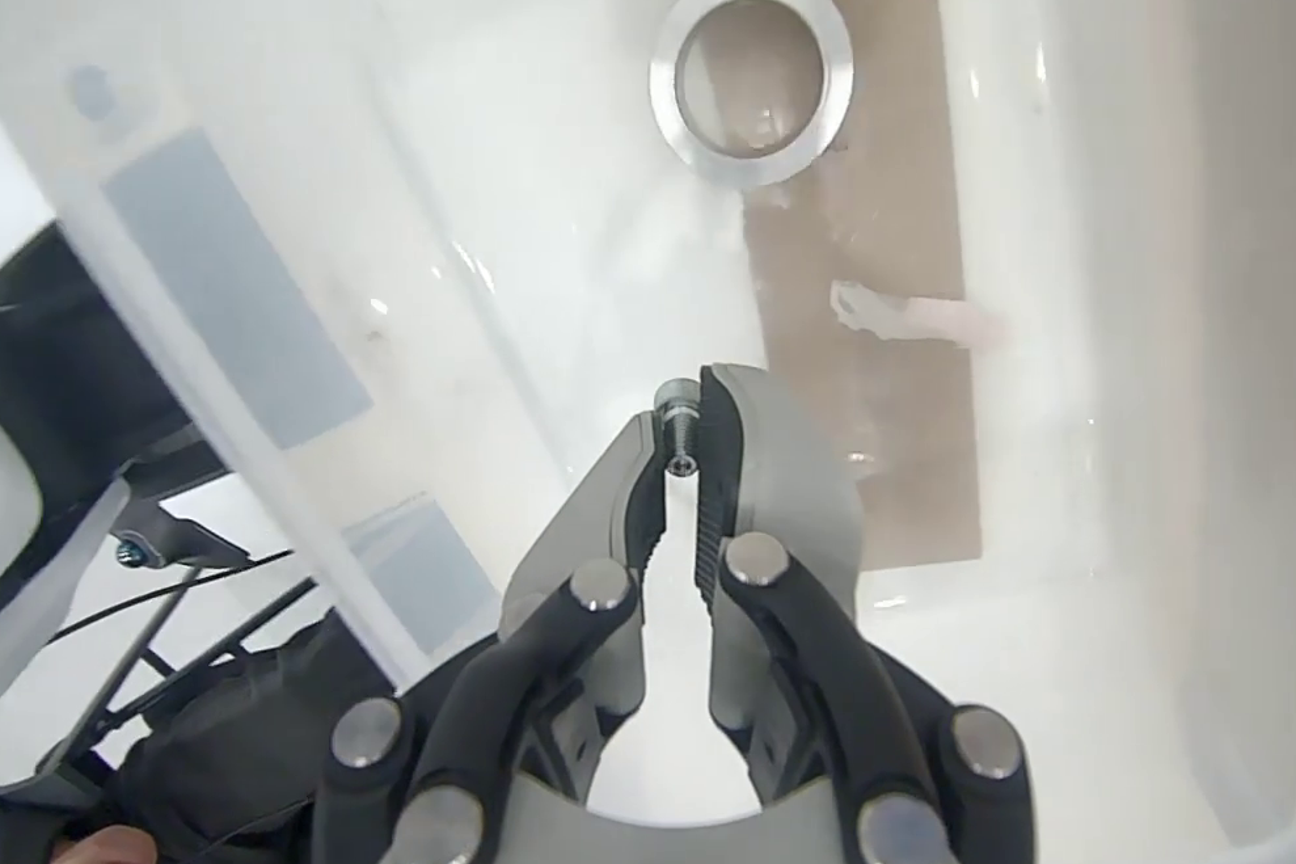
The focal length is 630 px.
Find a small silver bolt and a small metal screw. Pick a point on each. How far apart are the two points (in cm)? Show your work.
Small silver bolt: at (437, 837), depth ≈ 5.6 cm
Small metal screw: at (680, 395), depth ≈ 12.7 cm
Offset across the image ≈ 4.9 cm
Depth offset = 12.7 - 5.6 = 7.1 cm
Distance = √(offset across the image² + depth offset²) = √(4.9² + 7.1²) = 8.6 cm
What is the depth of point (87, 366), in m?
0.58
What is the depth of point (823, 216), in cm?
18.2
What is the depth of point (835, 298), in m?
0.19
